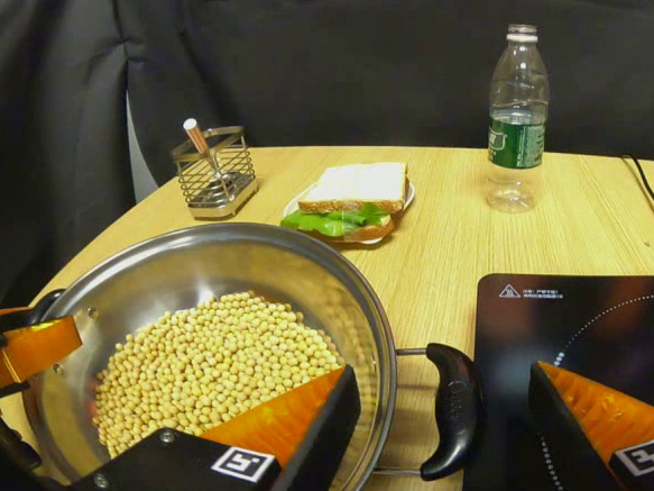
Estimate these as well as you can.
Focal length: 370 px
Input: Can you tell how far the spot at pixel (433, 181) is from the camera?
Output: 18.8 in
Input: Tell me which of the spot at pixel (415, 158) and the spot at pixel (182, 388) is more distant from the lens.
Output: the spot at pixel (415, 158)
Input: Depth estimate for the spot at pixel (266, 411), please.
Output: 4.6 in
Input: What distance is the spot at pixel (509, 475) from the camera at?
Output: 4.5 in
